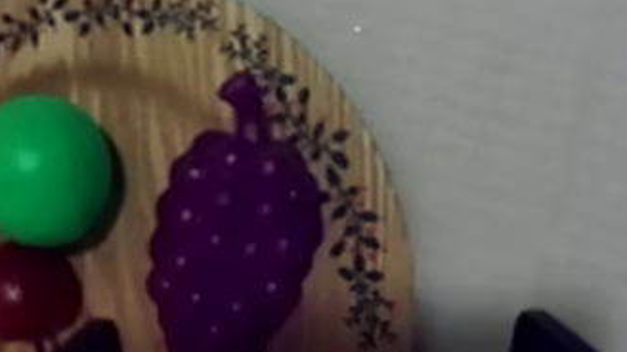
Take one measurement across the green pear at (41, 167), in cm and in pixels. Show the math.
True size ≈ 6.7 cm
Endpoints: (41, 94), (41, 245)
Apparent size = 245 - 94 = 151 px
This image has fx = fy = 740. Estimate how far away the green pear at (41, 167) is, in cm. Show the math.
Depth = focal length * true size / apparent size = 740 * 6.7 / 151 = 32.8 cm
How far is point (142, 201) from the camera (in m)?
0.350
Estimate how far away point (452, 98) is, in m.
0.328
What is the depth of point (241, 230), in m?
0.302
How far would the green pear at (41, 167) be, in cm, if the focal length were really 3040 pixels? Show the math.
Depth = focal length * true size / apparent size = 3040 * 6.7 / 151 = 134.9 cm
